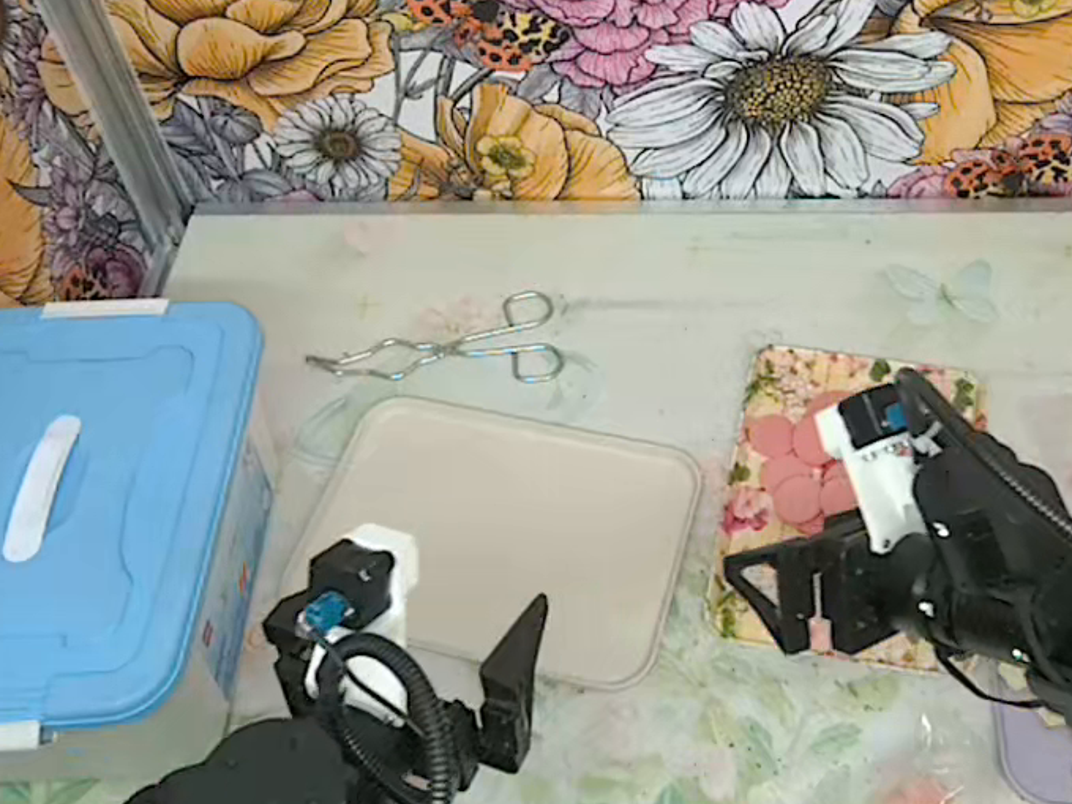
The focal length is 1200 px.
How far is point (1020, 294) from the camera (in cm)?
117.3
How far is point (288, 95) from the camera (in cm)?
118.1
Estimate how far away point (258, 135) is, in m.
1.212
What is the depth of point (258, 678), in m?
0.911
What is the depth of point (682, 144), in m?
1.230
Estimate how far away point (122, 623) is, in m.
0.754
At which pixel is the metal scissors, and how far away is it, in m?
(523, 315), 1.156 m
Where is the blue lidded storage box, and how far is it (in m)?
(56, 559), 0.788 m
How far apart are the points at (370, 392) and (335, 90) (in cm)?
30.8
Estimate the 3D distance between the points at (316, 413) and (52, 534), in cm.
30.1
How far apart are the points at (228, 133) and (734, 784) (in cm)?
80.1
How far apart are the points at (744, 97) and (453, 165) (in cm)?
31.5
